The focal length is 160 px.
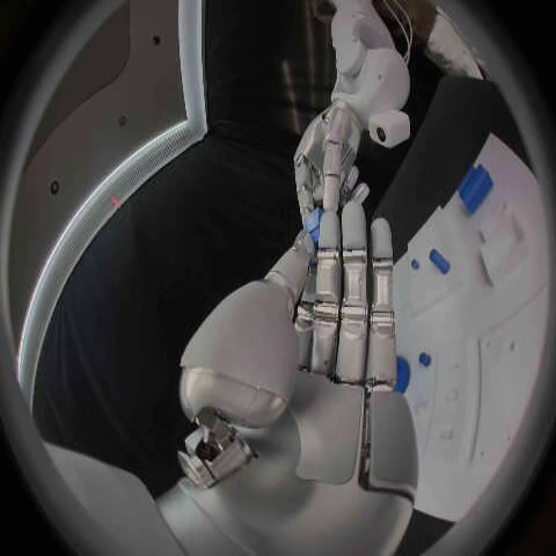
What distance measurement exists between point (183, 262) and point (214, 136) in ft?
4.980

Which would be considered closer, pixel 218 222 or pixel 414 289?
pixel 414 289

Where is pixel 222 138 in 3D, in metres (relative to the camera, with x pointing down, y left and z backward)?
(-1.306, 0.647, -1.512)

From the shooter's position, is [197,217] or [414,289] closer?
[414,289]

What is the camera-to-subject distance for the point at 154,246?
0.820 m

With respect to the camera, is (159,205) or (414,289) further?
(159,205)

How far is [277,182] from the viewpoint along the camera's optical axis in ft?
3.975

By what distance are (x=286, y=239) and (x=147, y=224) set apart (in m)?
1.009

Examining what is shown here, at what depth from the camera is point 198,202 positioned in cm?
102.4

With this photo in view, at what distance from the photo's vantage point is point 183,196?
3.417ft

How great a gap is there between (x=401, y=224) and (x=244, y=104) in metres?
1.567

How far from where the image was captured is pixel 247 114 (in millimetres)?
1190

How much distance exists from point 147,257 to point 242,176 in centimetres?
88.4

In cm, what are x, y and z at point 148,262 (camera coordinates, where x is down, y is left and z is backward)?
(-7.2, 78.7, -76.6)

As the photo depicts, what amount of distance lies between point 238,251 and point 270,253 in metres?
0.187

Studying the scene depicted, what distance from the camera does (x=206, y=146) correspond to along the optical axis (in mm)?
1427

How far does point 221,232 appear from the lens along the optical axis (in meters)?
0.927

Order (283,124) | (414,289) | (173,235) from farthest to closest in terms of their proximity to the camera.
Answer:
1. (283,124)
2. (173,235)
3. (414,289)

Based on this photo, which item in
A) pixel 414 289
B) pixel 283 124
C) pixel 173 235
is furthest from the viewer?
pixel 283 124

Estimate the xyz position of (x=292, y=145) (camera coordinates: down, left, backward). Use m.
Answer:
(-0.948, -0.129, -1.223)

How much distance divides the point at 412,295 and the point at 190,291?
0.878 meters

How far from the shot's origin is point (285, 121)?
3.587 feet

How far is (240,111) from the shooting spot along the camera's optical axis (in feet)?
3.943
